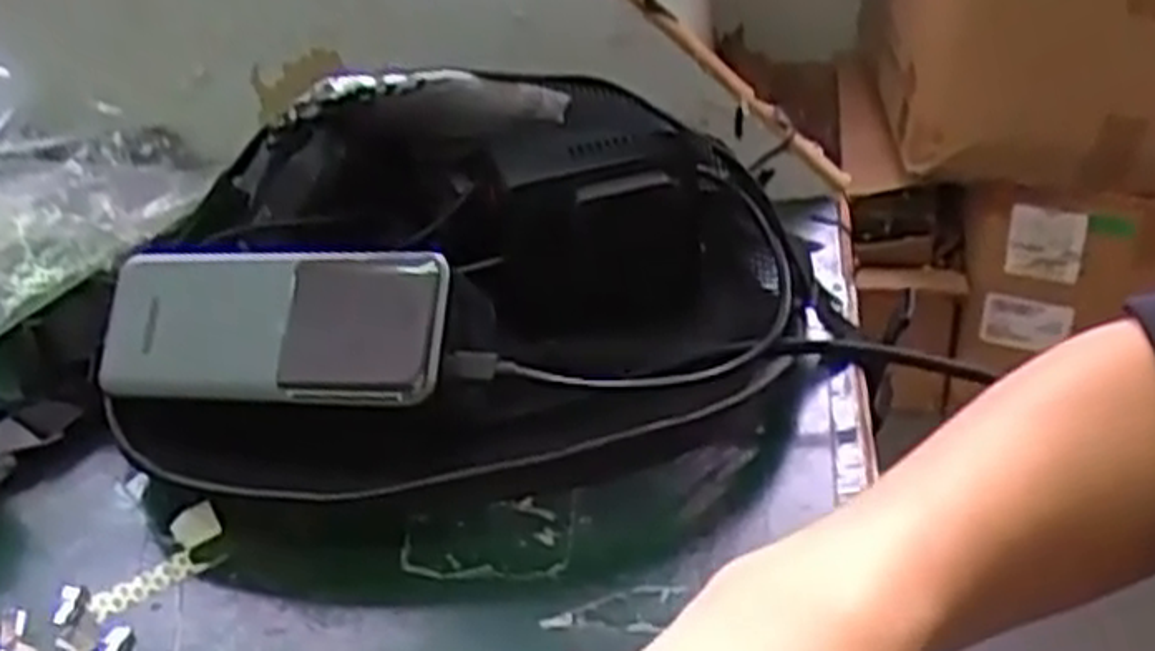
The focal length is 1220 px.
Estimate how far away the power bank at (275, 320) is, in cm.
42.6
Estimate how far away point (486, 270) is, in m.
0.393
